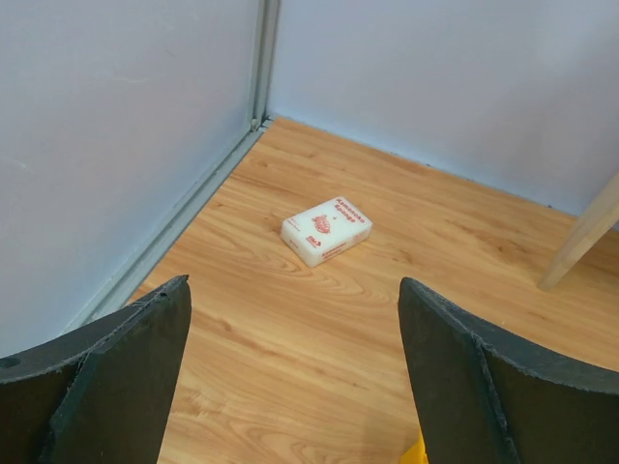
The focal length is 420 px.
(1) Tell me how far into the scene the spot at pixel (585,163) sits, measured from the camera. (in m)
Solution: 0.693
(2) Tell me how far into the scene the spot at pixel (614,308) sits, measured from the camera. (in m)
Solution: 0.588
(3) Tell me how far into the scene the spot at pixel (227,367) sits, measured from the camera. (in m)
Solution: 0.422
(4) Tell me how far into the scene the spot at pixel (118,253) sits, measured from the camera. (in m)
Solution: 0.510
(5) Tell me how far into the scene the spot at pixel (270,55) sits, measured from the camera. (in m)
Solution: 0.732
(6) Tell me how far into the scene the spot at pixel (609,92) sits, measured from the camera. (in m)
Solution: 0.621
